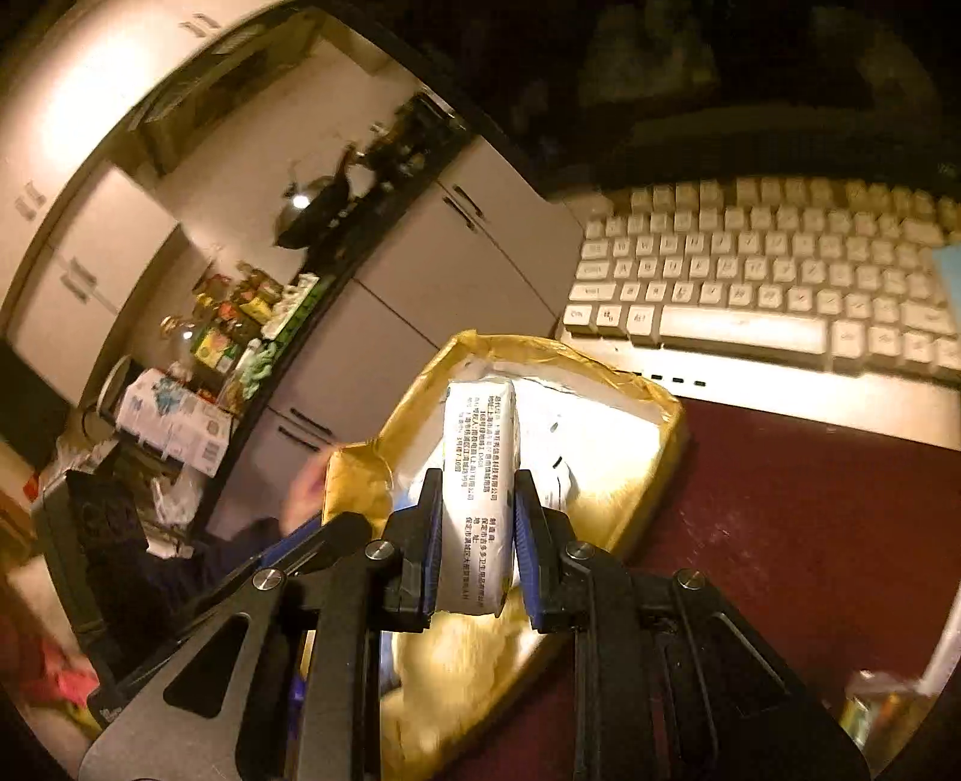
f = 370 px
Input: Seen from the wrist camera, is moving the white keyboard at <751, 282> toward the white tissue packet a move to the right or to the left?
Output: Left.
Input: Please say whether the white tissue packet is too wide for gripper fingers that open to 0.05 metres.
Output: No.
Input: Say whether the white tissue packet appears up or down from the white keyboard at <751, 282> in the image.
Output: Down.
